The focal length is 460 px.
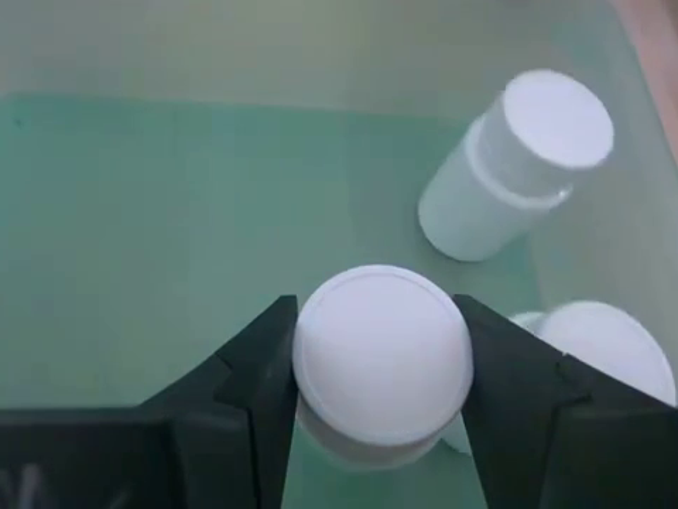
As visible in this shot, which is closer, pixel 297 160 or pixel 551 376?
pixel 551 376

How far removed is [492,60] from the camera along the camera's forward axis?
9.71 inches

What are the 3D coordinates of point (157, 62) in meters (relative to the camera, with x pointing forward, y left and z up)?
(0.205, 0.082, 0.086)

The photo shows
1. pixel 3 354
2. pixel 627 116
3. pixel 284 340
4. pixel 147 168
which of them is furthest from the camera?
pixel 627 116

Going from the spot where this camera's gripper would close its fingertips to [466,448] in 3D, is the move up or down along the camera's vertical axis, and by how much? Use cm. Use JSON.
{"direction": "down", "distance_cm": 4.7}

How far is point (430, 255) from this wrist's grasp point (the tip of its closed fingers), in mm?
90

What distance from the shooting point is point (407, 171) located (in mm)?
207

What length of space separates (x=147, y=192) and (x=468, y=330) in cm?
13.9

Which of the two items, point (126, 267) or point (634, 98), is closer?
point (126, 267)

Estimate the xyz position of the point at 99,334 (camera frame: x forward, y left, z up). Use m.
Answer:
(0.155, 0.082, -0.027)

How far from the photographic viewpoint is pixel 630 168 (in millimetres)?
234

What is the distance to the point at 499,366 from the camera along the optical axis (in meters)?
0.079

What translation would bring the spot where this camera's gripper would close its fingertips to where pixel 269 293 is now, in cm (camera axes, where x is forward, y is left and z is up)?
(6.3, 3.3, 0.4)

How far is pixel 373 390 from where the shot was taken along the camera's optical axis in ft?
0.277

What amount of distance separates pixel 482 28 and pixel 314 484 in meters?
0.241

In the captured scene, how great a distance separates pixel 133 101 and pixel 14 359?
112 mm

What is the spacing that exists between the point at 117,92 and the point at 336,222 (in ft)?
0.360

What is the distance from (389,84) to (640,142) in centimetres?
13.5

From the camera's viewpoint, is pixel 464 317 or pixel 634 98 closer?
pixel 464 317

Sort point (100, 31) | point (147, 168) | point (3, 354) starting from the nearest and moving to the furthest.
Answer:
point (3, 354), point (147, 168), point (100, 31)

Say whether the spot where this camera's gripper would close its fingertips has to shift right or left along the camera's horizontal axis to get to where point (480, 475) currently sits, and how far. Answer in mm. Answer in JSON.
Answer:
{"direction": "right", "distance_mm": 18}

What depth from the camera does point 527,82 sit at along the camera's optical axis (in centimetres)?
14.1

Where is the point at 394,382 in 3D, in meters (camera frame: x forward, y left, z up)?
(0.085, -0.010, -0.024)

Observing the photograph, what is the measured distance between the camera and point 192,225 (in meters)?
0.177

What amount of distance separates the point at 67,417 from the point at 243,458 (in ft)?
0.099

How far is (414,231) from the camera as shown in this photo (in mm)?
195

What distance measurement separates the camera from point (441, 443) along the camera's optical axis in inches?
6.36
